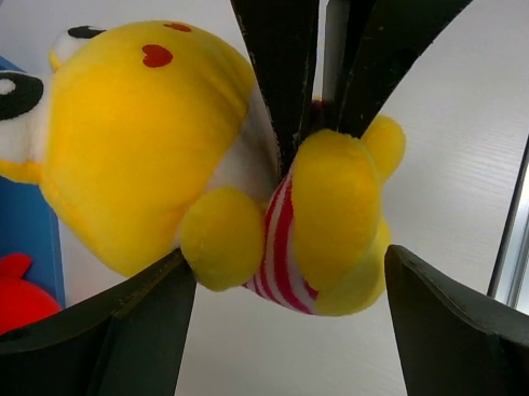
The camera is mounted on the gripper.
**How far forward must the end effector still travel before its fingertips draw level with the toy near (139, 148)?**
1.8 centimeters.

**How far should you strafe to line up with the toy near (139, 148)?**
Left by 4.8 centimeters.

